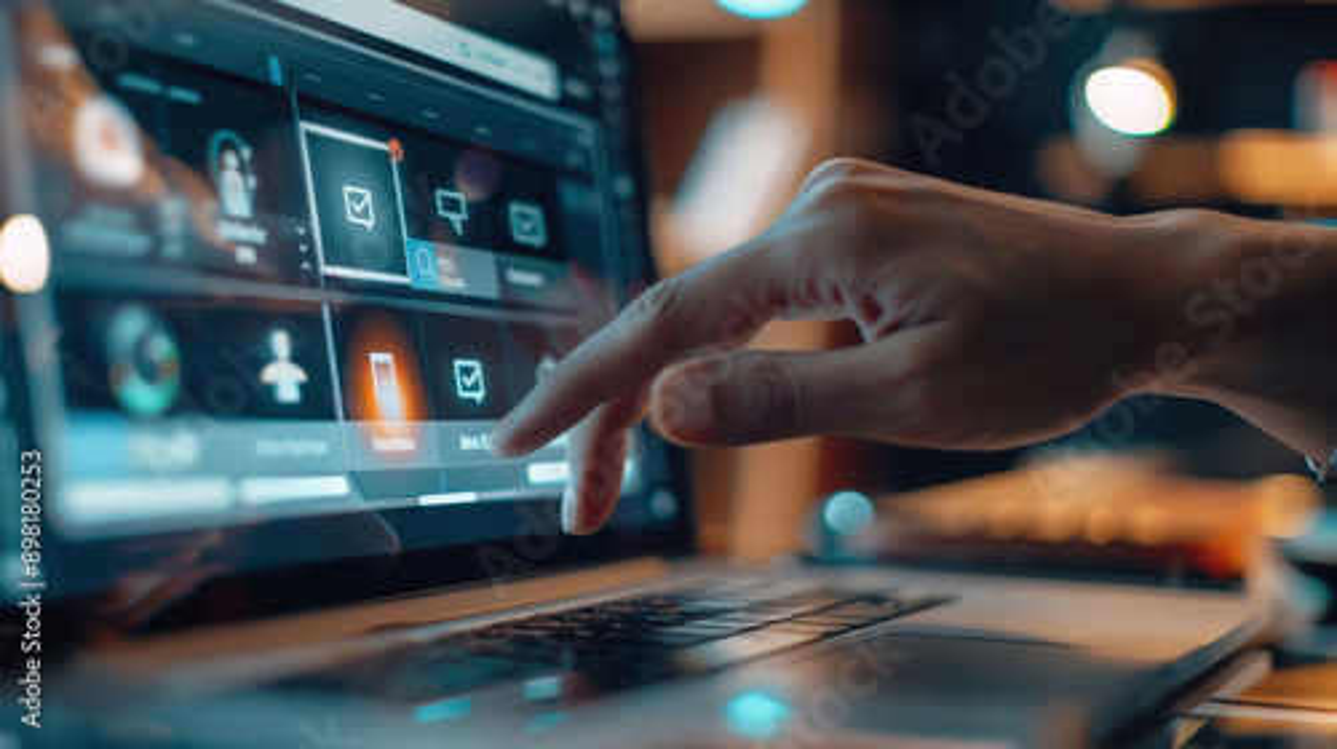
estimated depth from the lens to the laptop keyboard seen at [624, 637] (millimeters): 471
